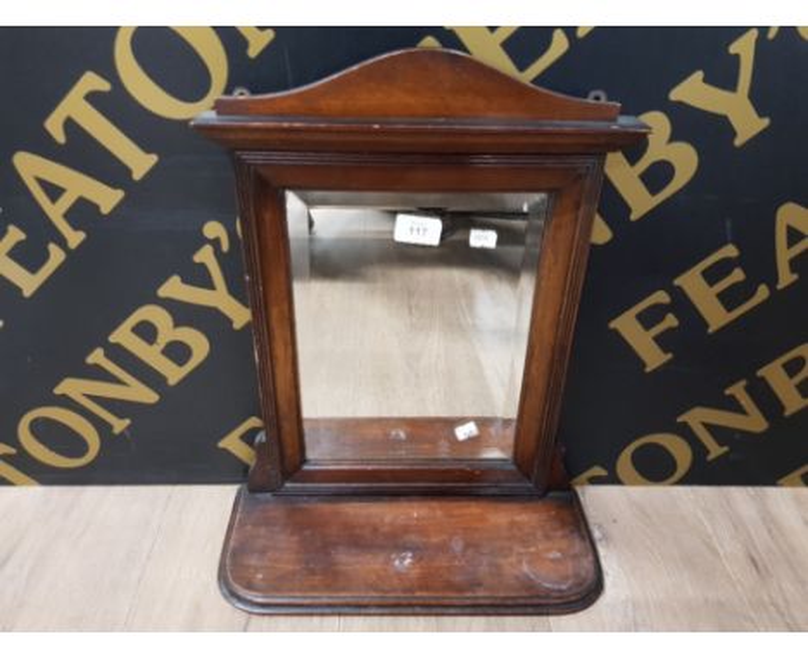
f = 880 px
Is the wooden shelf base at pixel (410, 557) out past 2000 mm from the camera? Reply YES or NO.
NO

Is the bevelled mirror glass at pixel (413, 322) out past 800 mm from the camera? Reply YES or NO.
YES

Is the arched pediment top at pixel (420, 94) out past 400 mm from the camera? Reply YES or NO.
YES

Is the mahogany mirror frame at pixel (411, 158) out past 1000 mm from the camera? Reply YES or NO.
NO

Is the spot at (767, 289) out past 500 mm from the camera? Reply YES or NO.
YES

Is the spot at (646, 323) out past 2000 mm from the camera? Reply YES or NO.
NO

